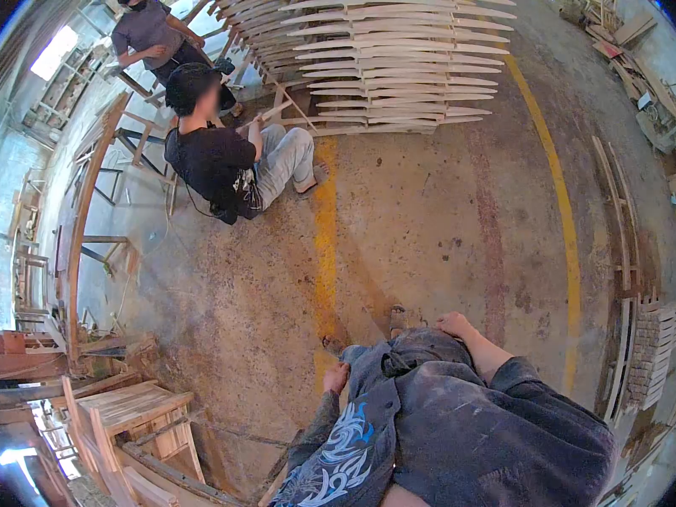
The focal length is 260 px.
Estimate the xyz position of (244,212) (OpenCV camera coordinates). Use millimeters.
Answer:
(-457, -202, 1202)

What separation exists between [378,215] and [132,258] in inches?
83.13

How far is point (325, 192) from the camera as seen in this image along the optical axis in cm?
154.2

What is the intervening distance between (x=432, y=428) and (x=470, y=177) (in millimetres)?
1549

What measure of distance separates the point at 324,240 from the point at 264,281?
445mm

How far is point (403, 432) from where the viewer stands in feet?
0.77

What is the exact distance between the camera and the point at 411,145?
4.967 ft

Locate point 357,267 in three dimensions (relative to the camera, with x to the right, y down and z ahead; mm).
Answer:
(104, 75, 1428)

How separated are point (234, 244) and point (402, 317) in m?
1.11

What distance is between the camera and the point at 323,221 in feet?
4.94

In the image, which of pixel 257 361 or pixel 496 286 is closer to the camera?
pixel 496 286

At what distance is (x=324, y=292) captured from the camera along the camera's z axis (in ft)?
4.73

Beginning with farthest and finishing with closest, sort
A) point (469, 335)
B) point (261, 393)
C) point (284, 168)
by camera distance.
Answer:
point (261, 393), point (284, 168), point (469, 335)

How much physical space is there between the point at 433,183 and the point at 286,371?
1.41 m

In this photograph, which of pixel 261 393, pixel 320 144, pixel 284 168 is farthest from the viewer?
pixel 320 144

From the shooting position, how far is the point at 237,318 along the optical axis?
151.3 cm

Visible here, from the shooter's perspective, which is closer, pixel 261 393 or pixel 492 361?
pixel 492 361

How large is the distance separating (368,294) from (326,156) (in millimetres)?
881

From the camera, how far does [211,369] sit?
147.9 centimetres

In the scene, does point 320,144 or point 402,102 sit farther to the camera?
point 320,144

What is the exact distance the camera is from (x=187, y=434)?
52.53 inches

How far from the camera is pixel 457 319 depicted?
2.009 ft

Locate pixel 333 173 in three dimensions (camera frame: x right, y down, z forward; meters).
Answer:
(-0.031, -0.496, 1.557)
